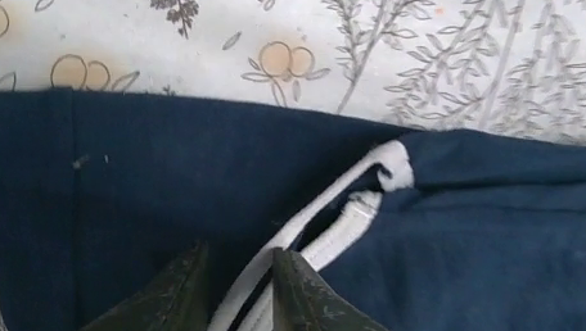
What's the distance to pixel (540,330) from the camera position?
A) 11.1 centimetres
B) 17.3 centimetres
C) 4.6 centimetres
D) 7.1 centimetres
B) 17.3 centimetres
What's the distance to pixel (177,229) from the camera position?
A) 28.6 centimetres
B) 52.9 centimetres
C) 8.3 centimetres
D) 15.4 centimetres
D) 15.4 centimetres
What's the distance to pixel (449,268) from the camera position?
A) 16.6 centimetres
B) 32.2 centimetres
C) 62.6 centimetres
A) 16.6 centimetres
What's the distance to pixel (16,299) from the camera position?
A) 31.8 centimetres
B) 14.6 centimetres
B) 14.6 centimetres
What's the distance to pixel (154,217) from the camera position?
A) 15.2 centimetres
B) 7.9 centimetres
C) 4.2 centimetres
D) 2.2 centimetres
A) 15.2 centimetres
What's the distance to pixel (339,266) from the camera position?
A) 15.9 centimetres
B) 33.5 centimetres
C) 7.5 centimetres
D) 70.7 centimetres
A) 15.9 centimetres
